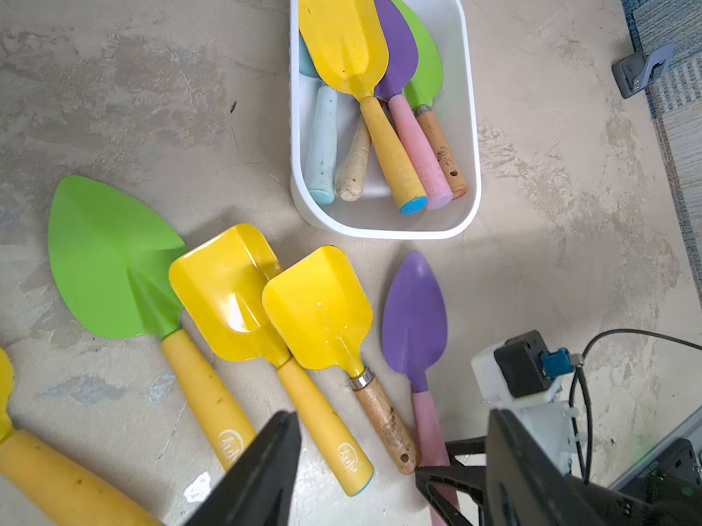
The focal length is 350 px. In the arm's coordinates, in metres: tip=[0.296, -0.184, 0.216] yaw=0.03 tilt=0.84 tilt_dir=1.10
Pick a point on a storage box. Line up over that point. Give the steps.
Storage box: pixel (472, 146)
Going straight down, the gripper lands at: (277, 362)
Gap right in the picture ~ 0.144 m
Gap up in the picture ~ 0.168 m
Picture right, in the arm's axes = (cos(yaw), sin(yaw)) = (cos(0.03), sin(0.03)) = (1.000, 0.030)
Picture up, in the arm's axes = (-sin(yaw), cos(yaw)) = (-0.030, 1.000)
Move = gap right * picture right + gap up * picture up = 0.144 * (1.000, 0.030) + 0.168 * (-0.030, 1.000) = (0.139, 0.172) m
New position = tip + move = (0.296, -0.184) + (0.139, 0.172) = (0.435, -0.012) m
Distance to move = sqrt(0.139**2 + 0.172**2) = 0.221 m
Lined up already (within 0.02 m)? 0.221 >= 0.02, so no
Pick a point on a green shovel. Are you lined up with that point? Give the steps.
Green shovel: pixel (109, 256)
Going straight down, the gripper lands at: (277, 362)
Gap right in the picture ~ -0.106 m
Gap up in the picture ~ 0.063 m
Picture right, in the arm's axes = (cos(yaw), sin(yaw)) = (cos(0.03), sin(0.03)) = (1.000, 0.030)
Picture up, in the arm's axes = (-sin(yaw), cos(yaw)) = (-0.030, 1.000)
Move = gap right * picture right + gap up * picture up = -0.106 * (1.000, 0.030) + 0.063 * (-0.030, 1.000) = (-0.108, 0.060) m
New position = tip + move = (0.296, -0.184) + (-0.108, 0.060) = (0.188, -0.124) m
Distance to move = sqrt((-0.108)**2 + 0.060**2) = 0.124 m
Lined up (within 0.02 m)? 0.124 >= 0.02, so no
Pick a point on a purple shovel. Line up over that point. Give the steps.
Purple shovel: pixel (415, 321)
Going straight down, the gripper lands at: (277, 362)
Gap right in the picture ~ 0.123 m
Gap up in the picture ~ 0.027 m
Picture right, in the arm's axes = (cos(yaw), sin(yaw)) = (cos(0.03), sin(0.03)) = (1.000, 0.030)
Picture up, in the arm's axes = (-sin(yaw), cos(yaw)) = (-0.030, 1.000)
Move = gap right * picture right + gap up * picture up = 0.123 * (1.000, 0.030) + 0.027 * (-0.030, 1.000) = (0.122, 0.031) m
New position = tip + move = (0.296, -0.184) + (0.122, 0.031) = (0.418, -0.153) m
Distance to move = sqrt(0.122**2 + 0.031**2) = 0.126 m
Lined up already (within 0.02 m)? 0.126 >= 0.02, so no
